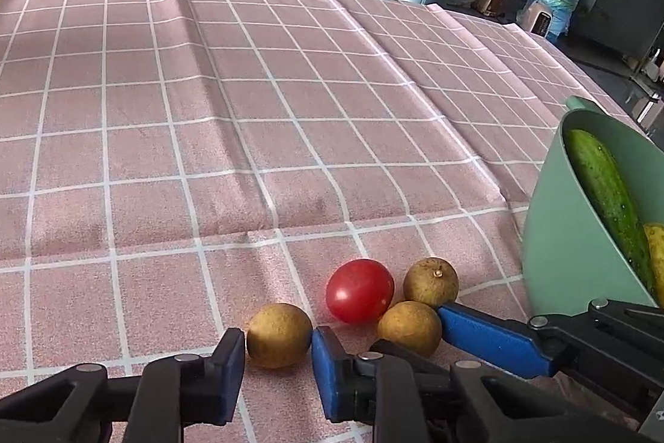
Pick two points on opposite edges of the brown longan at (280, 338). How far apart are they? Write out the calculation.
True size ≈ 2.5 cm
Edges: (280, 302), (280, 369)
Size in the image = 369 - 302 = 67 px
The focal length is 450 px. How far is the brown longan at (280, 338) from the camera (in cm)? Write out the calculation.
Distance from the camera = focal length · true size / size in the image = 450 · 2.5 / 67 = 16.8 cm
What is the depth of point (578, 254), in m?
0.15
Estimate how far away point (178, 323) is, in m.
0.17
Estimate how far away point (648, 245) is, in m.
0.18
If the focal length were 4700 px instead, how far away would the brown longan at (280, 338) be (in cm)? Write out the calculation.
Distance from the camera = focal length · true size / size in the image = 4700 · 2.5 / 67 = 175.4 cm
